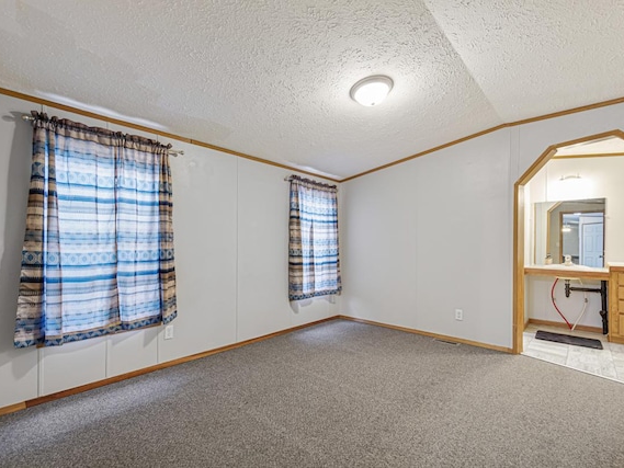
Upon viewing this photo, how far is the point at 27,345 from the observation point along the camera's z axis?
2.00 m

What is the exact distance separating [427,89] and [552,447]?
8.28 ft

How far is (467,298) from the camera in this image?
136 inches

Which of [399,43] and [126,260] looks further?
[126,260]

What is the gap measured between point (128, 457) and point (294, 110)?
2.62m

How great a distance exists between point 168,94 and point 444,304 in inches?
139

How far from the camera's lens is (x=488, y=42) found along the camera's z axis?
6.43 feet

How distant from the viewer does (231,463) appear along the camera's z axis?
157 centimetres

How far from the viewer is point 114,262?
7.99ft

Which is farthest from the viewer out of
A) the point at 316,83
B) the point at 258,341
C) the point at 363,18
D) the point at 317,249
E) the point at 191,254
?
the point at 317,249

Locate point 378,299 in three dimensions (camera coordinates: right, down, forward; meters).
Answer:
(0.94, 0.93, 4.26)

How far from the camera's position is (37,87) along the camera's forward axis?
2037mm

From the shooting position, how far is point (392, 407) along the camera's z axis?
211 centimetres

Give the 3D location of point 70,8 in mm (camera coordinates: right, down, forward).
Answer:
(-1206, -1128, 1506)

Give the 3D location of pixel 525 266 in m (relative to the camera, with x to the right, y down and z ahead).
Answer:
(2.91, 0.45, 4.13)

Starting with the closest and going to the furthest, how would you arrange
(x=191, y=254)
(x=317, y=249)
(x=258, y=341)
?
(x=191, y=254), (x=258, y=341), (x=317, y=249)

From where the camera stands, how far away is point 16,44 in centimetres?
168

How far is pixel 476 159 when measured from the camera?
3.43 meters

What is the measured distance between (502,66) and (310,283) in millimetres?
3026

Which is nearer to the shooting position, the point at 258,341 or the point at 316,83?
the point at 316,83

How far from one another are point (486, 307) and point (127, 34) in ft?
12.7

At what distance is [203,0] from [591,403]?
355 centimetres

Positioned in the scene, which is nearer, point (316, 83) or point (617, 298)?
point (316, 83)
